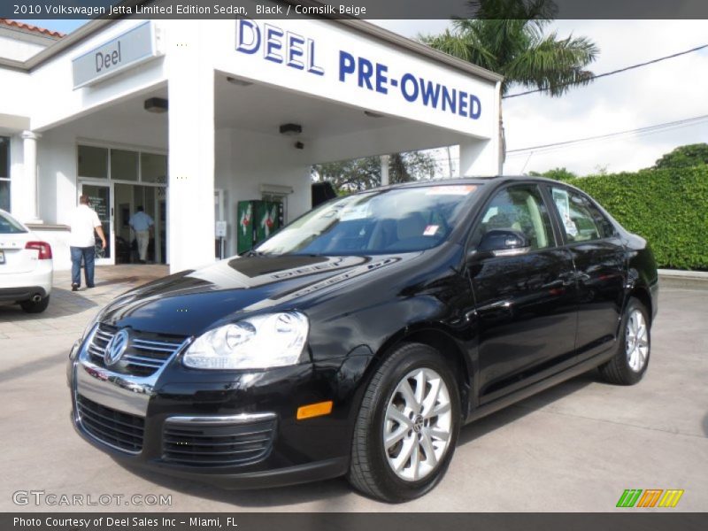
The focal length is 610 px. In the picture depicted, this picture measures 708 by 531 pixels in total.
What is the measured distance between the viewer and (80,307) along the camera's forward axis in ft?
28.8

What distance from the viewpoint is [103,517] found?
8.91 feet

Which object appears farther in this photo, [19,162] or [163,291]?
[19,162]

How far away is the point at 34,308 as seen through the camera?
8195 millimetres

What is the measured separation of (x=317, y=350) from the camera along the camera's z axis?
2.50 m

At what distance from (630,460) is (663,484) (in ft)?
0.96

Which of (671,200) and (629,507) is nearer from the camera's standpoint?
(629,507)

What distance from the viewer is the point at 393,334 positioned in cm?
270

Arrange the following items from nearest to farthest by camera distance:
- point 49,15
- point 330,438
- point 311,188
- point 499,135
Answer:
point 330,438 → point 49,15 → point 499,135 → point 311,188

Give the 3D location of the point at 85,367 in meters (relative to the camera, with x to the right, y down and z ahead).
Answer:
(-1.27, 0.49, 2.90)

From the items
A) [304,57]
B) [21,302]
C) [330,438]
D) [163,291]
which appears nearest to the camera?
[330,438]

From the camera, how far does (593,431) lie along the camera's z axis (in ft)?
12.4

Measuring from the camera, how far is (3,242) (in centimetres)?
734

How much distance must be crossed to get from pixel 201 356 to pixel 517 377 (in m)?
1.83

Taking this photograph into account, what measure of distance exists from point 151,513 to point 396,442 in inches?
44.7

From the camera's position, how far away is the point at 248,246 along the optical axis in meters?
15.8

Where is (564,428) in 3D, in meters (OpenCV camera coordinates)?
(1.32, 1.02, 3.83)

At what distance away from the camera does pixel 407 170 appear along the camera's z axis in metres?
31.2

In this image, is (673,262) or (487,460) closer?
(487,460)

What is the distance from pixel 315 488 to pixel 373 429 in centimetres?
57

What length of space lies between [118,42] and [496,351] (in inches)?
321

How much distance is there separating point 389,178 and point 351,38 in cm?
1780

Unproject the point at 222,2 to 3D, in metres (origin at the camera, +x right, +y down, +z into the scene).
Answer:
(-1.82, -3.64, 8.46)
